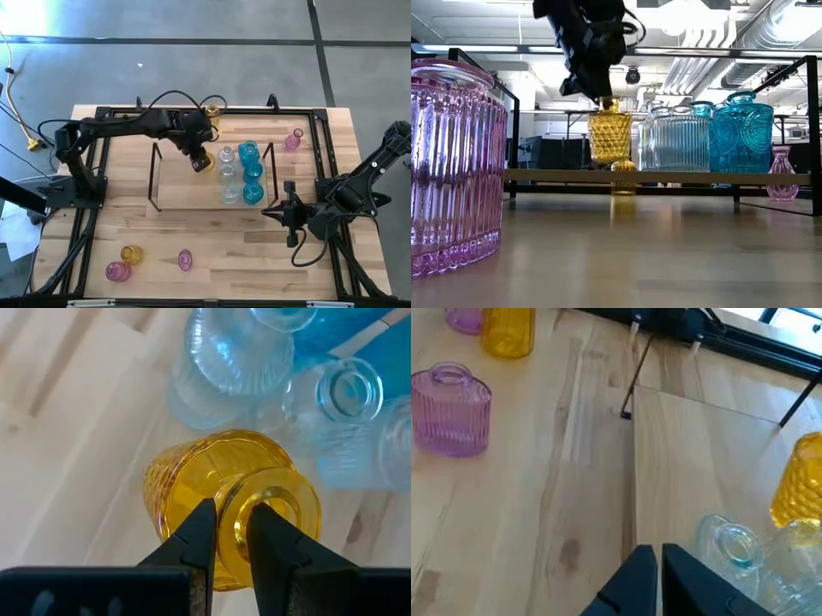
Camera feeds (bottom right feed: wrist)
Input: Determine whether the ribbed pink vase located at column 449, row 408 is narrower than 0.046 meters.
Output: no
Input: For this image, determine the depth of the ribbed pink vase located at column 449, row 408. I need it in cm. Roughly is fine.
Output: about 34 centimeters
